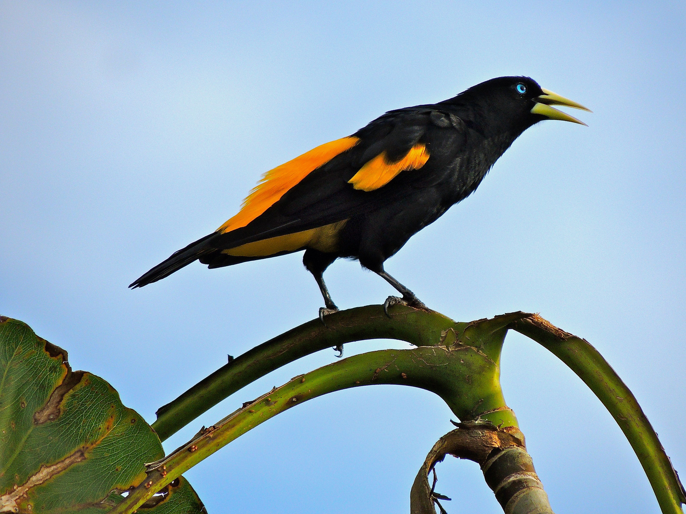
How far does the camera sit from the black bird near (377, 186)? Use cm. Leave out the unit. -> 53.0
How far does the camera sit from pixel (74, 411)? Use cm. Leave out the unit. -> 39.0
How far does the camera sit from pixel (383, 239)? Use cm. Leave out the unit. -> 53.4
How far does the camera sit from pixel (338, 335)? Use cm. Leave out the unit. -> 40.8
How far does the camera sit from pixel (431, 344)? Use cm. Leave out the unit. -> 38.8
